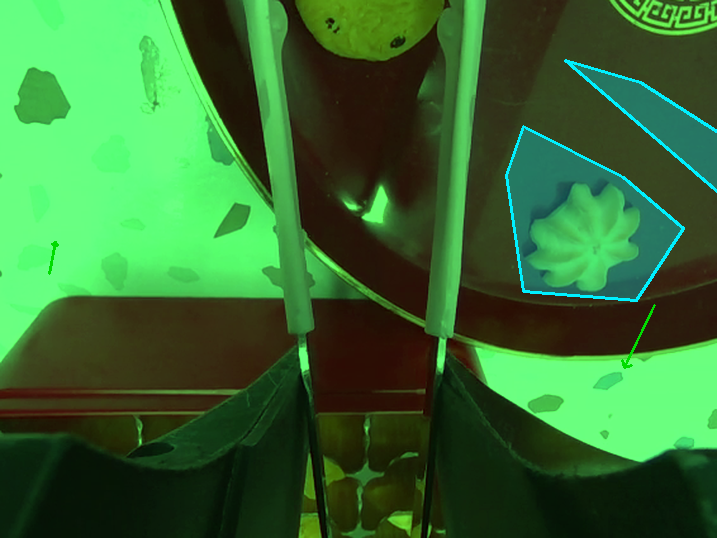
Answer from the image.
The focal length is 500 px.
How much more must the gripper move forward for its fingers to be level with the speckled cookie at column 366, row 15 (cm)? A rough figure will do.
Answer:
7 cm.
